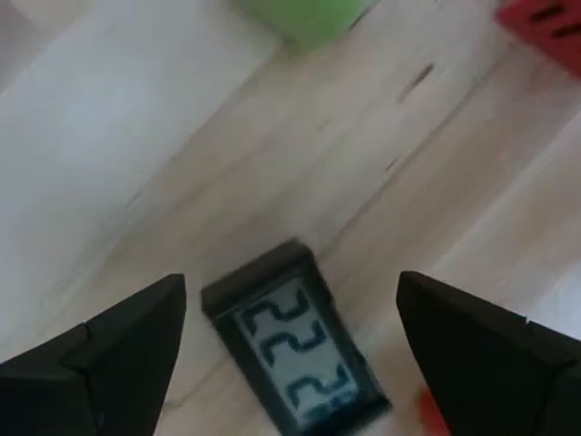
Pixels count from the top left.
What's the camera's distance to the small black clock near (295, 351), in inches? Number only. 5
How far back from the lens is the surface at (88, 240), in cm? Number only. 11
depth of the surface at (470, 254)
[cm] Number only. 14
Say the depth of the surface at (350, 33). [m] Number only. 0.12
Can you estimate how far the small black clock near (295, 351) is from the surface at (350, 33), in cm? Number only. 10
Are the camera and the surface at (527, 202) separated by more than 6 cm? yes
